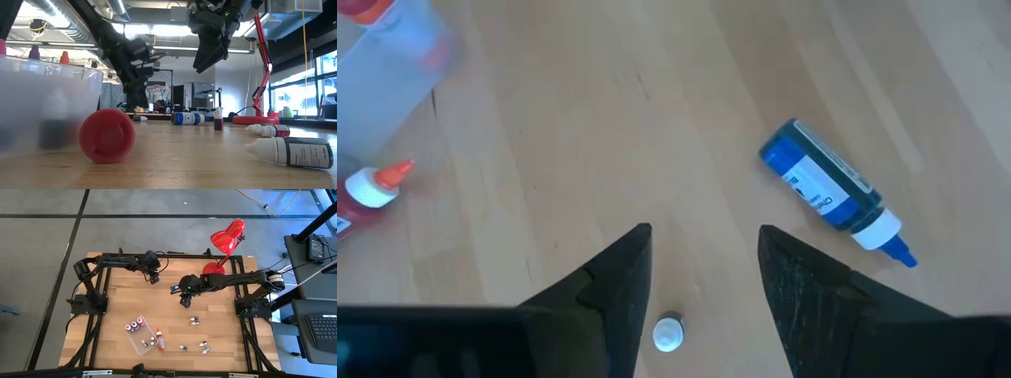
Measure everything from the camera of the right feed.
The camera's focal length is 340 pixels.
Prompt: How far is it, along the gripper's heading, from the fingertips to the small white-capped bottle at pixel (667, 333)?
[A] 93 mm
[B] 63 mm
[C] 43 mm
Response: B

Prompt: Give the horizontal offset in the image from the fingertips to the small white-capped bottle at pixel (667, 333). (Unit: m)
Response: 0.013 m left

